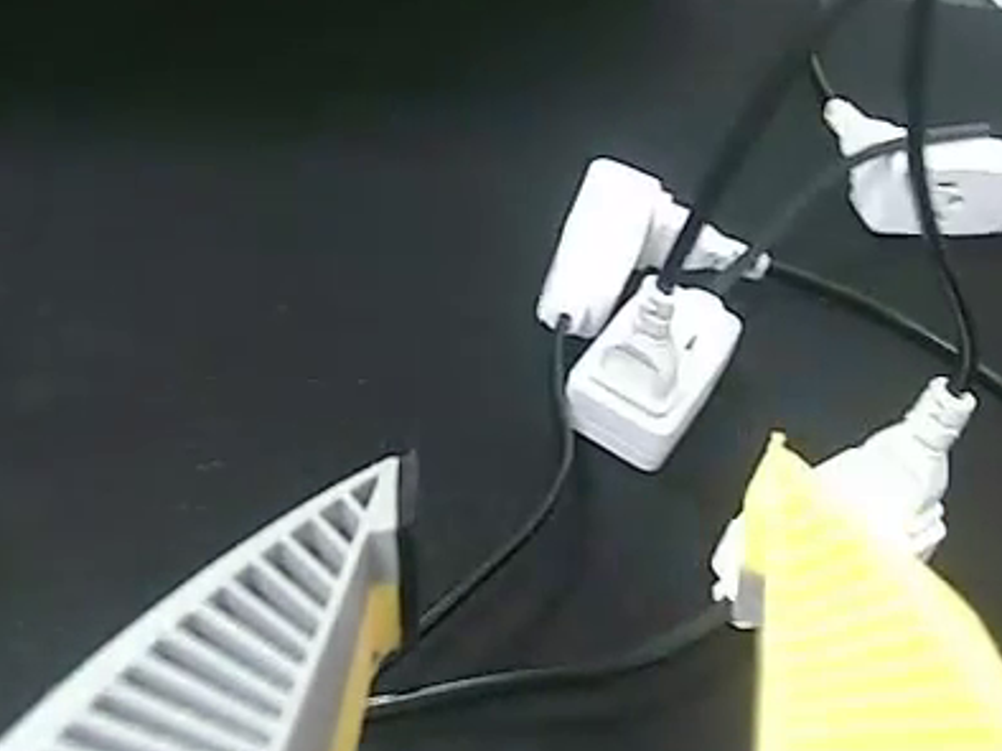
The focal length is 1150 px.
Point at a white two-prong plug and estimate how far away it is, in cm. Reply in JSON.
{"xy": [649, 370], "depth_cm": 28.0}
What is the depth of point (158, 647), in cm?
9.4
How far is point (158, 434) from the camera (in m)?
0.283
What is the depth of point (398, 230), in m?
0.347
